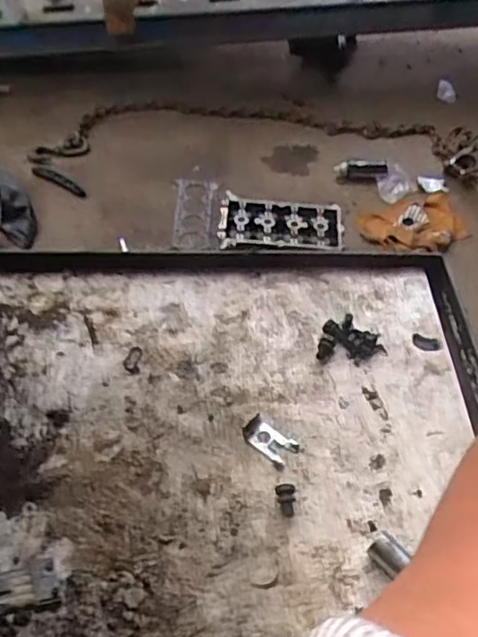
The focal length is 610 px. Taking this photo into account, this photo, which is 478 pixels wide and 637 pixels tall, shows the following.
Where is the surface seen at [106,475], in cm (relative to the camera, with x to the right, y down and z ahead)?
(-9.4, 11.1, 43.6)

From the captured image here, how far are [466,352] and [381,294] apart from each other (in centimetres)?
8.8

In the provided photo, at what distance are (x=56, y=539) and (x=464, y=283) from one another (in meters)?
1.514

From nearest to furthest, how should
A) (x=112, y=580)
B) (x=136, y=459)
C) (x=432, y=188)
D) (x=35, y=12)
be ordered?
1. (x=112, y=580)
2. (x=136, y=459)
3. (x=432, y=188)
4. (x=35, y=12)

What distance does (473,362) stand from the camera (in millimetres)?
499

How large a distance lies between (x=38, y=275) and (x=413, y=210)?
61.10 inches

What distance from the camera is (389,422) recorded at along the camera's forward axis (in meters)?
0.465

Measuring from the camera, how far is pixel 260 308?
20.88 inches

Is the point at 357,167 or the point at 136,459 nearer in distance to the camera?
the point at 136,459

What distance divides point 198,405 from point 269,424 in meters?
0.057

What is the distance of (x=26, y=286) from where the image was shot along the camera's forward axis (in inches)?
21.37

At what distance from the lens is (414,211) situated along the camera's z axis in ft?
6.189

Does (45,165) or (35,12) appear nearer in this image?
(45,165)

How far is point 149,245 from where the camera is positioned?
192.1 cm

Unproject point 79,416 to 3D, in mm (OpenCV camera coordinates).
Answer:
(-120, 74, 464)

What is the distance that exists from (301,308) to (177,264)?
11.9 centimetres

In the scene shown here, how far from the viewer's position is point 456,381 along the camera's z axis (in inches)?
19.22

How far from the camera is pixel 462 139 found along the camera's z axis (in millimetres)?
2050

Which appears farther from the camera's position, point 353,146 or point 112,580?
point 353,146

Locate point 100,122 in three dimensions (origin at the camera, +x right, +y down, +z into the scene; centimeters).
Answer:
(-49.0, -69.6, 218.0)

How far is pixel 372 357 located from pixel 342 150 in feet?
5.411

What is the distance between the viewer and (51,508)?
420 millimetres

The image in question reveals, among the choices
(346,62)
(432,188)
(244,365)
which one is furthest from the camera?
(346,62)
